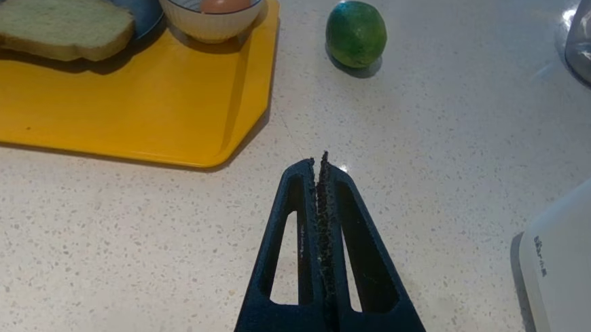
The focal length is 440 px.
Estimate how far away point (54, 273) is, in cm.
34.0
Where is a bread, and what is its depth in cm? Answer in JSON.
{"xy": [60, 24], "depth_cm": 43.9}
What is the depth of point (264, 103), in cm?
42.1
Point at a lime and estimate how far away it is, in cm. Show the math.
Pixel: (356, 36)
Edge pixels: (356, 1), (356, 68)
Size in the image = 68 - 1 = 67 px
Physical size ~ 7.0 cm
Depth = focal length * physical size / size in the image = 440 * 7.0 / 67 = 46.0 cm
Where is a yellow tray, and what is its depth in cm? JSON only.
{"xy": [166, 106], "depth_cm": 44.1}
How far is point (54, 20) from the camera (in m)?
0.442
